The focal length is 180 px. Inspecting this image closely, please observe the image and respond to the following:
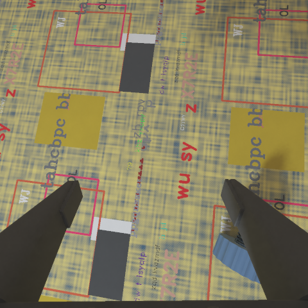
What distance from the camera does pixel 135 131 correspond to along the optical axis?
0.225m

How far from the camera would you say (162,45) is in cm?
24.0

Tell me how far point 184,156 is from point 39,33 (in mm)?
261

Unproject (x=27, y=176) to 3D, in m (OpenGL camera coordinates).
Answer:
(-0.156, -0.028, -0.225)

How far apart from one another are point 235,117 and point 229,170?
0.065 meters

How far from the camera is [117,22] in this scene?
9.82 inches

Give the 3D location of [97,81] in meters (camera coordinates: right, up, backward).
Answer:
(-0.073, 0.093, -0.238)

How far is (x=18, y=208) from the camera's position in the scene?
0.723 feet

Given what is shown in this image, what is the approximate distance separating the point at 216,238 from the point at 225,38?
242 mm

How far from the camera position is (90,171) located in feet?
0.727

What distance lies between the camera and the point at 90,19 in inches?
9.95

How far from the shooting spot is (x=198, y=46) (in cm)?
23.7

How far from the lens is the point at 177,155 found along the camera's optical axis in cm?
21.8

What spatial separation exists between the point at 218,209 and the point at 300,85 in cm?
17.6

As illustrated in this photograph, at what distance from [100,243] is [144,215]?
0.193ft

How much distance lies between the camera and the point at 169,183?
214 mm

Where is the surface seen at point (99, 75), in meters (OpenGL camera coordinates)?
(-0.071, 0.101, -0.239)

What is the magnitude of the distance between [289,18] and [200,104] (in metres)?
0.158
